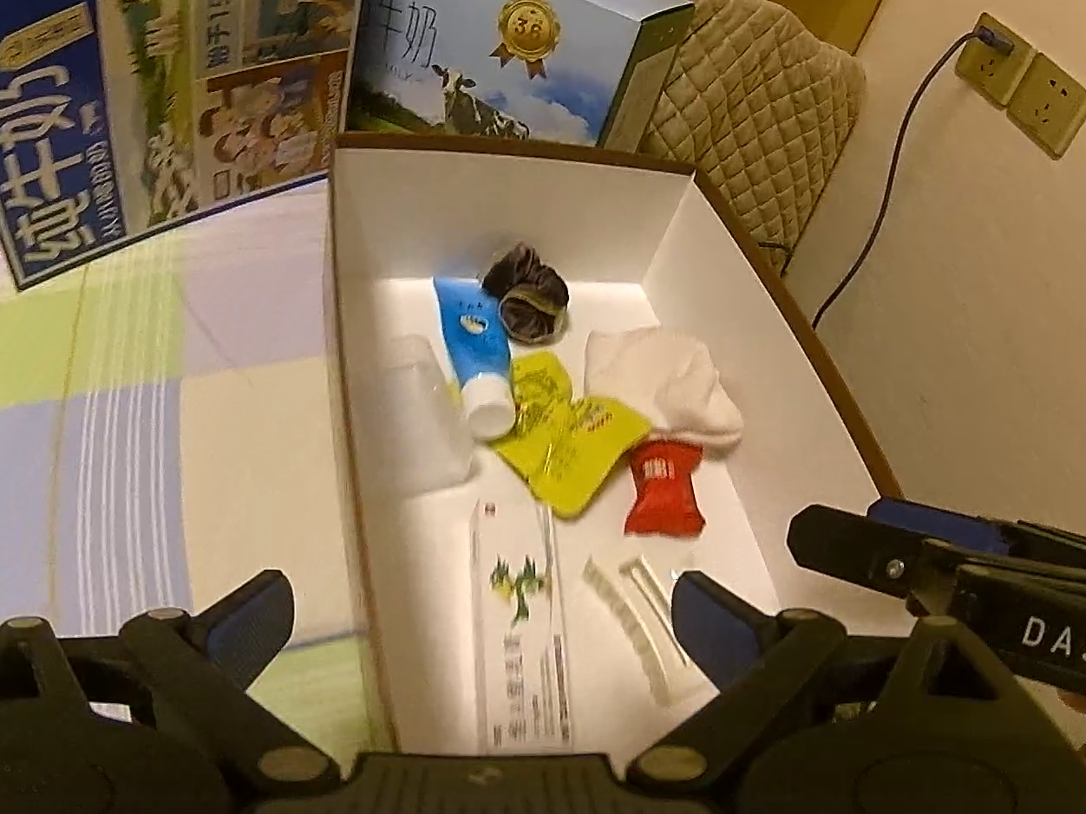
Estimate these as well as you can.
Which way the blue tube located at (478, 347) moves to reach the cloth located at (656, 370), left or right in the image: right.
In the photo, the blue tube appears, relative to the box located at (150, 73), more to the right.
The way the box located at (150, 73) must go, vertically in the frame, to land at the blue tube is down.
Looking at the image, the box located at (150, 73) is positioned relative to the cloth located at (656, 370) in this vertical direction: up.
